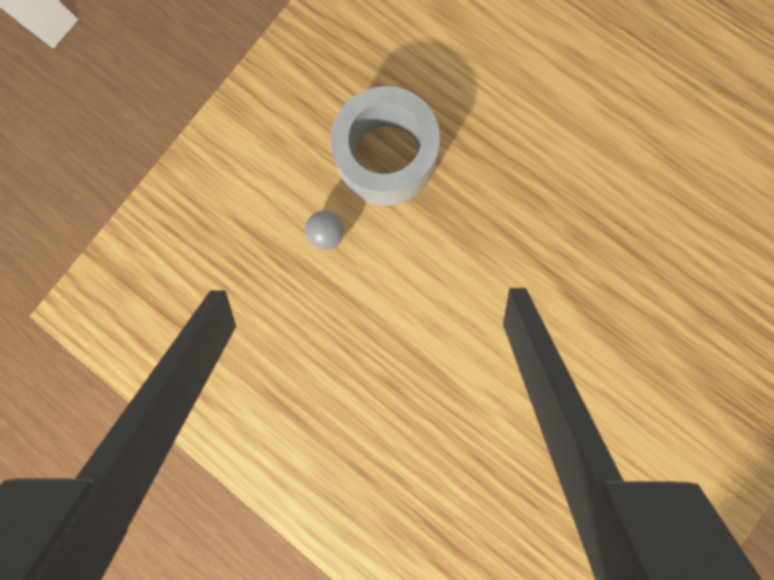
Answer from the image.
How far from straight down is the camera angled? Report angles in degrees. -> About 6°
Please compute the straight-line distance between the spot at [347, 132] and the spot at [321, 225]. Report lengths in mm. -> About 100 millimetres
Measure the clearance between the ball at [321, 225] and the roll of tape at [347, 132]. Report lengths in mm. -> About 34 millimetres
